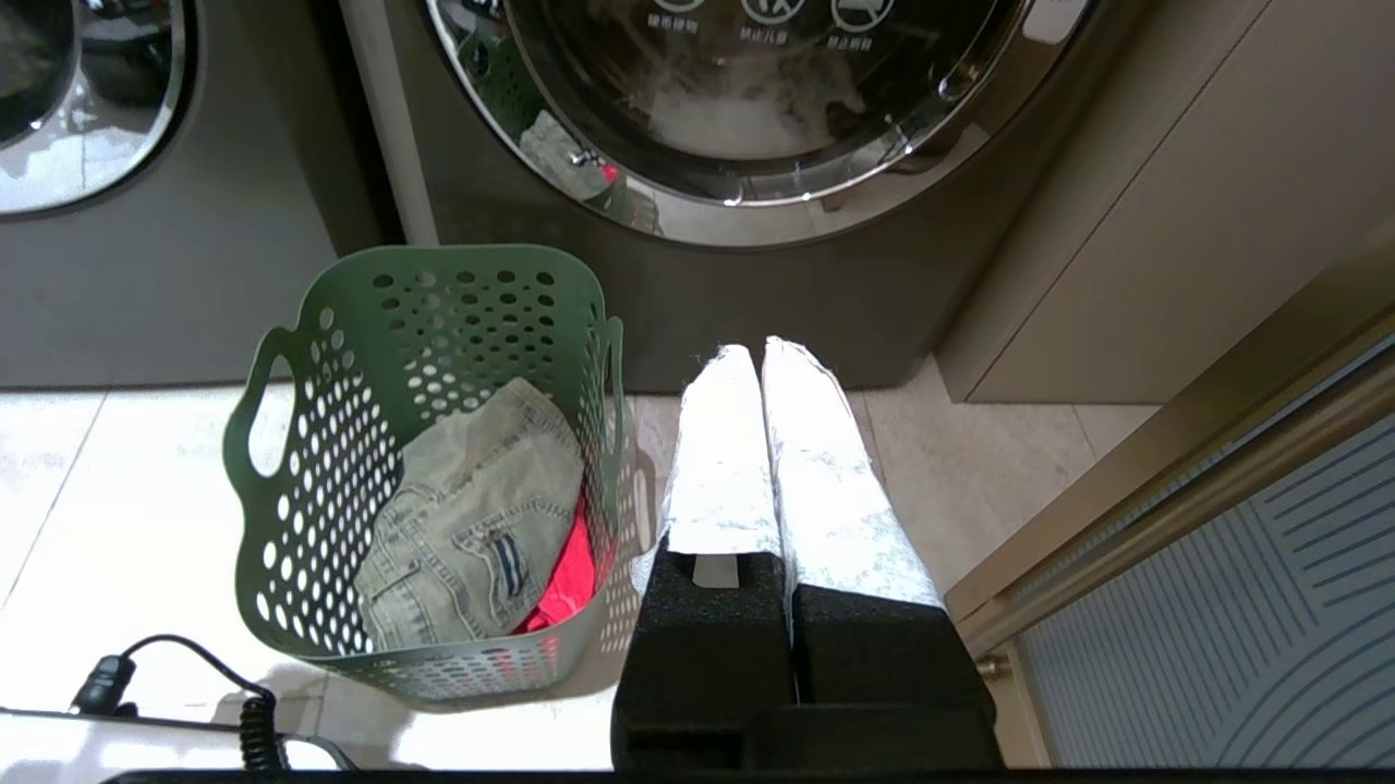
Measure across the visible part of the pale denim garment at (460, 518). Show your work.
Actual span ≈ 18.9 cm
Edge pixels: (395, 493), (557, 556)
Apparent span = √((557 − 395)² + (556 − 493)²) = 174 px
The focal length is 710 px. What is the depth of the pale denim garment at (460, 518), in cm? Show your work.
Depth = focal length × actual span / apparent span = 710 × 18.9 / 174 = 77.1 cm
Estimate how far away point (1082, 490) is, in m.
0.678
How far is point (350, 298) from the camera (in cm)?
70.5
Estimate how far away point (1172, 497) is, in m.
0.478
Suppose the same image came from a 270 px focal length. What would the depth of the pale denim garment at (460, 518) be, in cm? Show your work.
Depth = focal length × actual span / apparent span = 270 × 18.9 / 174 = 29.3 cm
